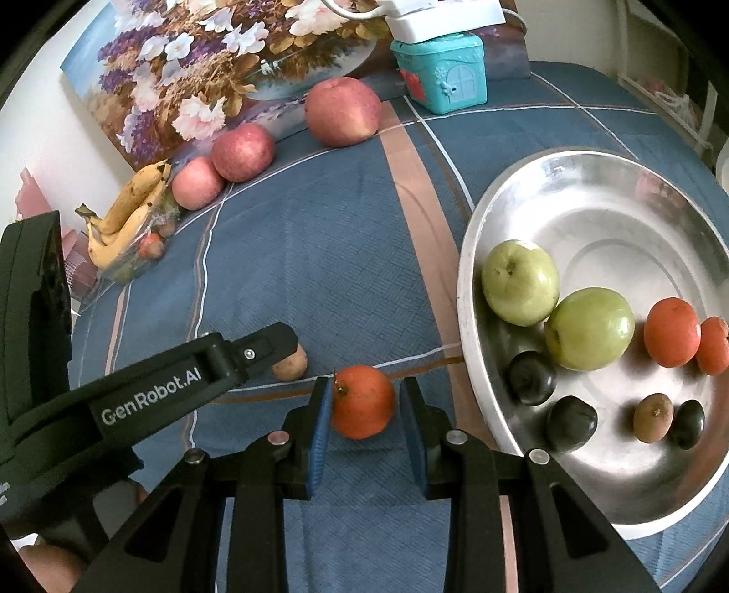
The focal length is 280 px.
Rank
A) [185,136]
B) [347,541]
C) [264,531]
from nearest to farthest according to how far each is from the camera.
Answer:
[264,531], [347,541], [185,136]

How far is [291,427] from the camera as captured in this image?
8.4cm

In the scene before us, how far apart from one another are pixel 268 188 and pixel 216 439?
238 mm

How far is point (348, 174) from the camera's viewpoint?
0.721 ft

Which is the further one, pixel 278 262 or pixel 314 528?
pixel 278 262

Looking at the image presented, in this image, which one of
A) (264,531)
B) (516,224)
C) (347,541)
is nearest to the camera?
(264,531)

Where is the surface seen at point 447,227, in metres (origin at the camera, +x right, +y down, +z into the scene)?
(0.053, -0.055, 0.167)

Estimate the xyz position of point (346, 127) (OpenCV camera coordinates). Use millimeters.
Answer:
(-16, -173, 218)

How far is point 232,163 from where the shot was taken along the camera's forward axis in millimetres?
257

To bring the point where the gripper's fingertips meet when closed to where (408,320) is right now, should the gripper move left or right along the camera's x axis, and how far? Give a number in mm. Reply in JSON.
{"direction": "right", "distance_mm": 24}

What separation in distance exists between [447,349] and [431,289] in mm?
36

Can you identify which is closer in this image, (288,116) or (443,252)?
(443,252)

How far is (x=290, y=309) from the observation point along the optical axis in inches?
7.40

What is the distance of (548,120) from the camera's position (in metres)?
0.18

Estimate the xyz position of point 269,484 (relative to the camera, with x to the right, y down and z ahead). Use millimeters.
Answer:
(-23, 42, 57)

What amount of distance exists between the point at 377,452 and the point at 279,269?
14.6cm

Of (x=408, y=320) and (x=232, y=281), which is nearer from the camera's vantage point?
(x=408, y=320)

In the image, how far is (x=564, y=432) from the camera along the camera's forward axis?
95 millimetres

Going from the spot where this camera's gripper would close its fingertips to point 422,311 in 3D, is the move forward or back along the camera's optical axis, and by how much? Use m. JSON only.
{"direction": "forward", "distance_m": 0.026}

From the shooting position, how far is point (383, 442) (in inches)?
5.34

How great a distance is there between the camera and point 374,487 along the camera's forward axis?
0.416 feet

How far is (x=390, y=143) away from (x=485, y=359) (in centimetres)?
21.1

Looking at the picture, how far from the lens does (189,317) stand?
0.23 meters

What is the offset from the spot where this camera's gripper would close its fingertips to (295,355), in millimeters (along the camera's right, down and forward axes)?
(-40, -12, 28)

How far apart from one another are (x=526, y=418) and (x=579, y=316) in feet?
0.17

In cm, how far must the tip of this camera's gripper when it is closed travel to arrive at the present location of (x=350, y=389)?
1.7

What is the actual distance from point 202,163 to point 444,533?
42.1cm
